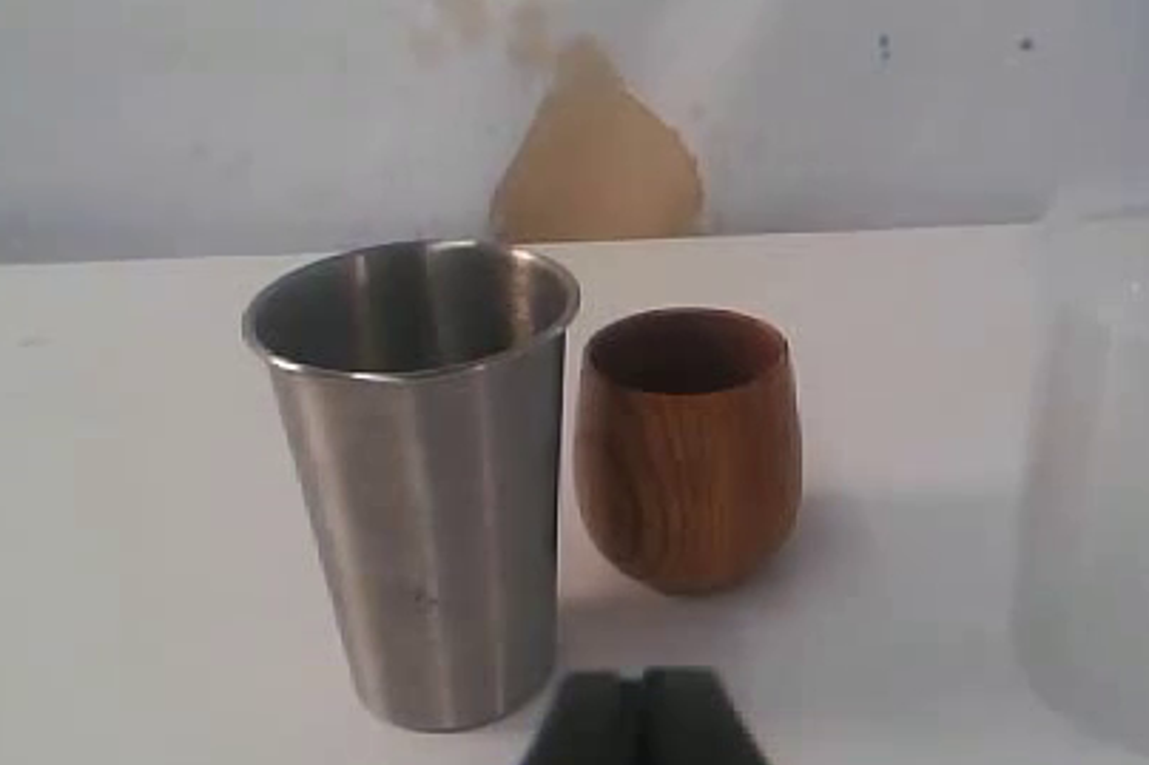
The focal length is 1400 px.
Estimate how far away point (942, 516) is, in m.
0.504
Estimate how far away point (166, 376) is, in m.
0.618
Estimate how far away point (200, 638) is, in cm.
45.0
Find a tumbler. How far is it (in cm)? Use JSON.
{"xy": [422, 484], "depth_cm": 35.1}
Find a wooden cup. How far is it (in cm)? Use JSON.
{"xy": [686, 445], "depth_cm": 42.9}
